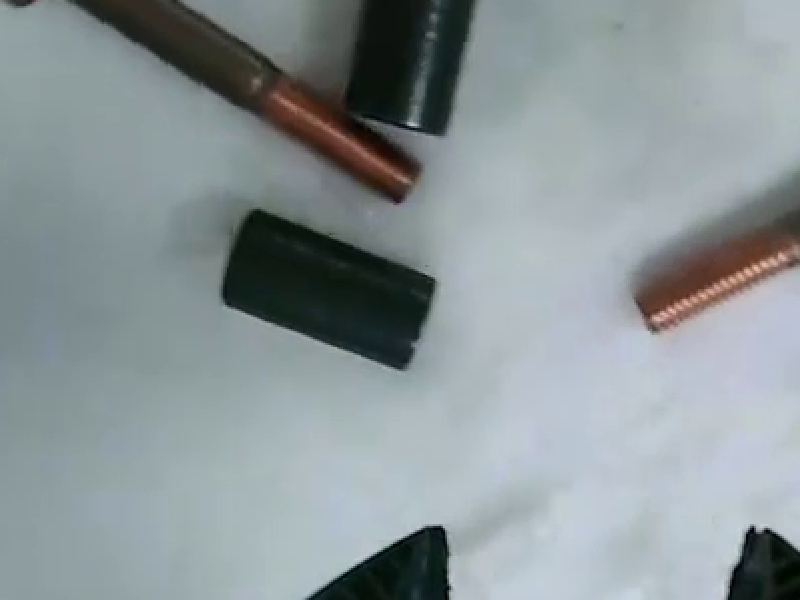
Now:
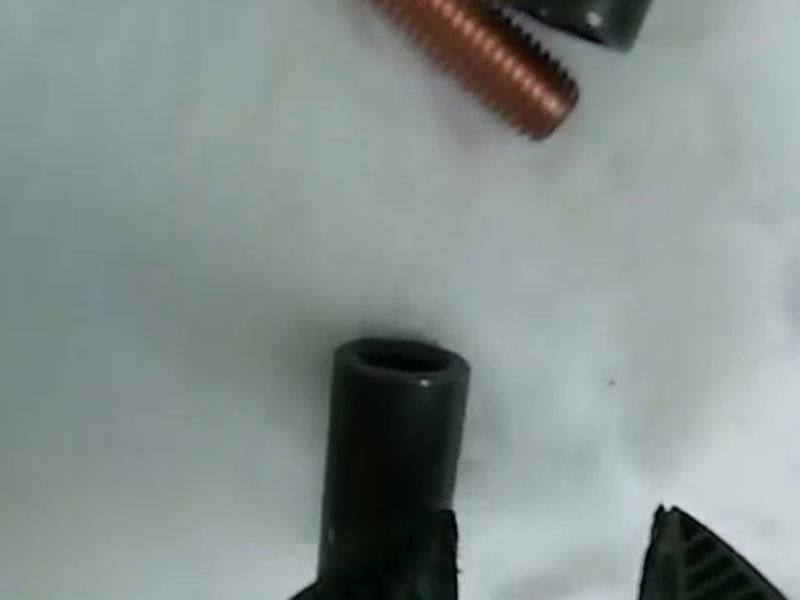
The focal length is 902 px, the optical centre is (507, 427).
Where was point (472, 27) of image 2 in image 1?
[336, 134]
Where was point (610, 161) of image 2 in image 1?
[457, 211]
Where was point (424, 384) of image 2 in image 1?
moved
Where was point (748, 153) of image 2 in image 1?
[557, 193]
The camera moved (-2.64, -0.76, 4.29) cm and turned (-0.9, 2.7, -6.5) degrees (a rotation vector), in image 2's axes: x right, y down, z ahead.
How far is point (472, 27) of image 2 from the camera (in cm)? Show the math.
In image 1: (336, 134)
Lens distortion: small
Without the rotation = (336, 134) rotated by (0.9, -2.7, 6.5) degrees = (326, 95)
Disparity in x = 326 - 472 = -146 px
Pixels from centre = 326 - 507 = -181 px
Depth = (focal length * move right - pixels from centre * move ahead) / disparity = (902 * (-2.64) - (-181) * 4.29) / (-146) = (-2381.28 - (-776.49)) / (-146) = -1604.79 / (-146) = 11.0 cm
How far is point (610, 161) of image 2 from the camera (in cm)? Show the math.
In image 1: (457, 211)
Lens distortion: small
Without the rotation = (457, 211) rotated by (0.9, -2.7, 6.5) degrees = (440, 189)
Disparity in x = 440 - 610 = -170 px
Pixels from centre = 440 - 507 = -67 px
Depth = (focal length * move right - pixels from centre * move ahead) / disparity = (902 * (-2.64) - (-67) * 4.29) / (-170) = (-2381.28 - (-287.43)) / (-170) = -2093.85 / (-170) = 12.3 cm
